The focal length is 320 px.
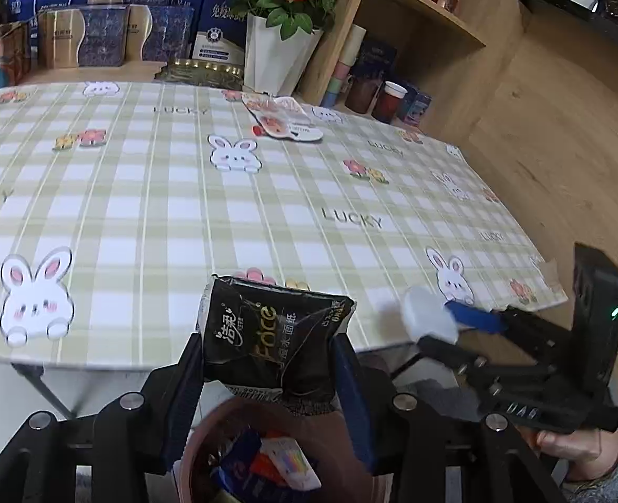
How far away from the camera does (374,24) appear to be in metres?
0.88

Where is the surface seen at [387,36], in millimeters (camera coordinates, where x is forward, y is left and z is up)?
(920, -297, 739)

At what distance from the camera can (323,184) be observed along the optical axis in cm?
45.2

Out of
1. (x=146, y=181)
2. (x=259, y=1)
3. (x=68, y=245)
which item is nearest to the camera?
(x=68, y=245)

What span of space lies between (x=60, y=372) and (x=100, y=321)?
1.808ft

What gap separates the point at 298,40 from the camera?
594 millimetres

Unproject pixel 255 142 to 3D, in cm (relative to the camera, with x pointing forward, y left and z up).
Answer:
(47.0, 7.9, 16.7)

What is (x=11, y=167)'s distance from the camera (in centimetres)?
26.4

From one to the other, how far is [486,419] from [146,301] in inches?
9.79

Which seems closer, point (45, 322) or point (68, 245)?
point (45, 322)

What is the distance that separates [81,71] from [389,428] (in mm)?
888

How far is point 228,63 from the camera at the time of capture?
80.3cm

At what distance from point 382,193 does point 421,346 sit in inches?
12.86

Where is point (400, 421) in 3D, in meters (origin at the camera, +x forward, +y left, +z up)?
(0.070, -0.024, -0.041)

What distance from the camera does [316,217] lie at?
39.5 cm

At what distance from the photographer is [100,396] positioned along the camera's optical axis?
54.4 cm

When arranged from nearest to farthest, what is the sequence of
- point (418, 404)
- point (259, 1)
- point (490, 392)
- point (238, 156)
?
point (418, 404) → point (490, 392) → point (238, 156) → point (259, 1)

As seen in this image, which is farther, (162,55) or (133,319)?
(162,55)

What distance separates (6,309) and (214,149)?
0.33 meters

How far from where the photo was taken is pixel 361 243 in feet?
1.28

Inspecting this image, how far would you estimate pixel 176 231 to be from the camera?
301 mm

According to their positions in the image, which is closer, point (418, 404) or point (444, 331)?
point (418, 404)

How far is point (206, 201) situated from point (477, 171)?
2.853 ft
